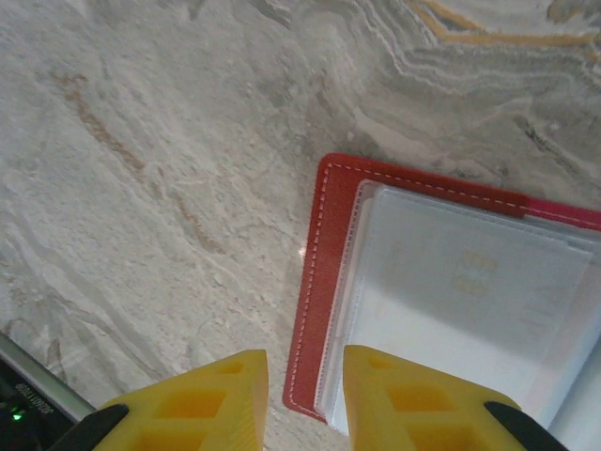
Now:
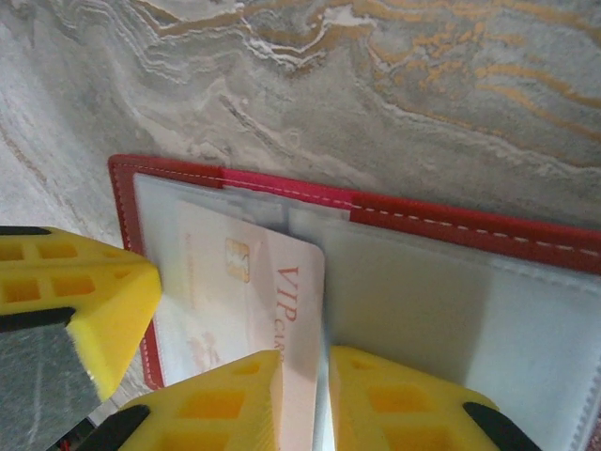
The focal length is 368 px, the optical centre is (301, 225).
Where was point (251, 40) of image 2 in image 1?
[594, 67]
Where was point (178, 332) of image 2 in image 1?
hidden
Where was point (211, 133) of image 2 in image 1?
[483, 151]
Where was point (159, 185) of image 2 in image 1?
[387, 196]
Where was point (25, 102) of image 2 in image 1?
[145, 77]
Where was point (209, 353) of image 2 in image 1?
hidden
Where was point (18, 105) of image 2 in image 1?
[128, 79]
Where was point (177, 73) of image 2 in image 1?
[454, 83]
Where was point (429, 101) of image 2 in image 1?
out of view
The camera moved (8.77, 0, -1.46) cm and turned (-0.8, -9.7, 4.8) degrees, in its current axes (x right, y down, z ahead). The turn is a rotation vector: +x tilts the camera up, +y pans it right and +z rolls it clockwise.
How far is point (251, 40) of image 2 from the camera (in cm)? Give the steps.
In image 1: (594, 67)
Lens distortion: small
Without the rotation = (594, 67) rotated by (0.8, 9.7, -4.8) degrees = (697, 2)
Parallax in x = 697 − 251 = 446 px
Pixels from centre = 697 − 301 = 396 px
Depth = (focal length × move right − pixels from centre × move ahead) / parallax = (368 × 8.77 − 396 × (-1.46)) / 446 = (3227.36 − (-578.16)) / 446 = 3805.52 / 446 = 8.5 cm
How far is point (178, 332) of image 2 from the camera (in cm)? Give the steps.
In image 1: hidden, so can't triangulate
Depth ≈ 13.5 cm
